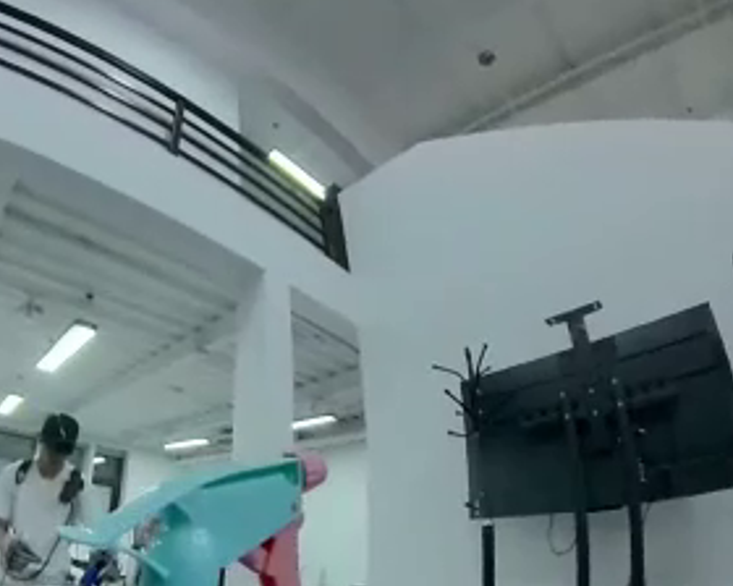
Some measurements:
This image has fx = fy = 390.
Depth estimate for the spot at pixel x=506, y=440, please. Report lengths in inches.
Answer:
Roughly 70.1 inches
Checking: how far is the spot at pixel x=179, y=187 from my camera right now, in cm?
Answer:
Roughly 200.1 centimeters
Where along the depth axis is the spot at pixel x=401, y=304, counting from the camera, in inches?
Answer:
Roughly 108.5 inches
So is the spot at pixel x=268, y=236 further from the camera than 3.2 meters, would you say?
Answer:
No
